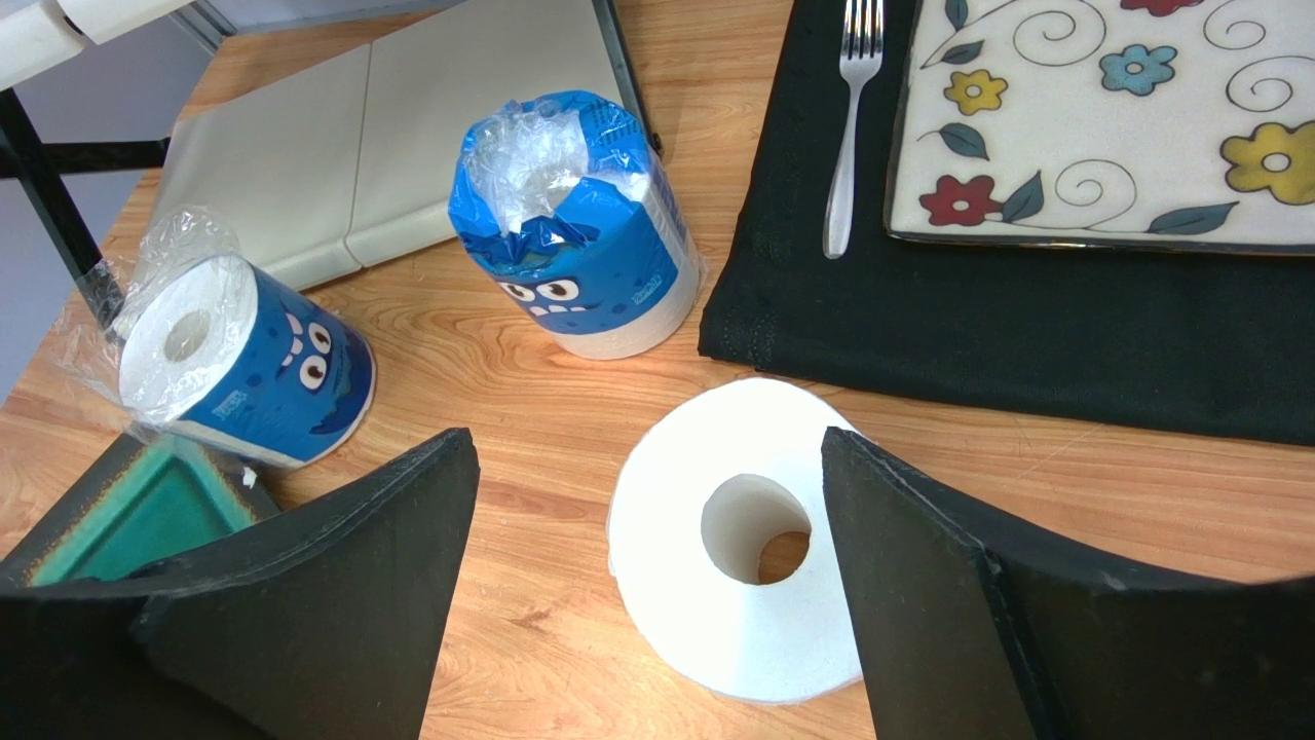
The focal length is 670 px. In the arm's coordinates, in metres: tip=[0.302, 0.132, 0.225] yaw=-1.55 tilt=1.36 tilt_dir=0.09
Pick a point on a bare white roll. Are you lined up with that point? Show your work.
Bare white roll: at (740, 540)
Spot straight below the gripper: (781, 582)
Offset right in the image ≈ -0.008 m
Offset up in the image ≈ 0.009 m
Image right, in the arm's axes = (cos(yaw), sin(yaw)) = (cos(-1.55), sin(-1.55)) = (0.021, -1.000)
Image up, in the arm's axes = (-sin(yaw), cos(yaw)) = (1.000, 0.021)
Move = offset right × image right + offset up × image up = -0.008 × (0.021, -1.000) + 0.009 × (1.000, 0.021) = (0.009, 0.008) m
New position = tip + move = (0.302, 0.132) + (0.009, 0.008) = (0.311, 0.140) m
Distance to move = √(0.009² + 0.008²) = 0.012 m
Lined up (within 0.02 m)? 0.012 < 0.02, so yes
